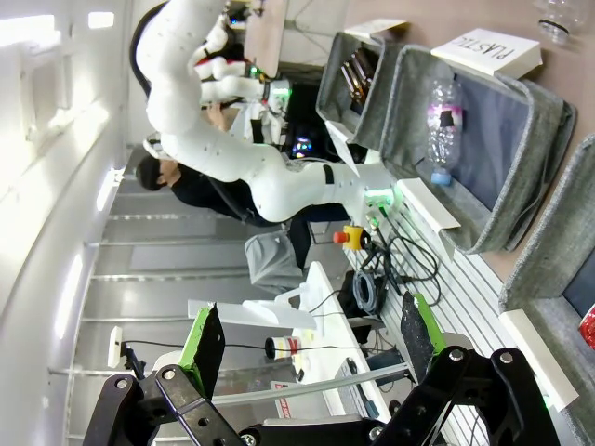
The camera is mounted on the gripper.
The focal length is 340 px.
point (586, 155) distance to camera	0.22 m
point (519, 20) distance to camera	0.34 m
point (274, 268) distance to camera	3.07 m
